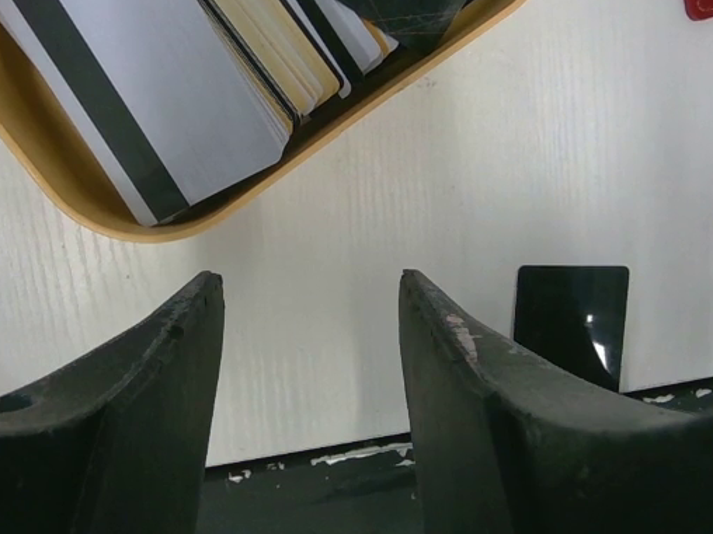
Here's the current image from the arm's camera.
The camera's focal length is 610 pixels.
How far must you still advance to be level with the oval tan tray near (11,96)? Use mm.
The oval tan tray near (11,96) is 68 mm ahead.
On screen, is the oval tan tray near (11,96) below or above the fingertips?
In the picture, the oval tan tray near (11,96) is above the fingertips.
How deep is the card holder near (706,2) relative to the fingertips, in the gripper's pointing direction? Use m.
Something like 0.147 m.
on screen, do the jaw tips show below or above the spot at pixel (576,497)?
In the shot, the jaw tips are above the spot at pixel (576,497).
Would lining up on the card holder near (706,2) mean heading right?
yes
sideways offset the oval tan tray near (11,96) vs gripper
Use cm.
Should be 9.3 cm left.
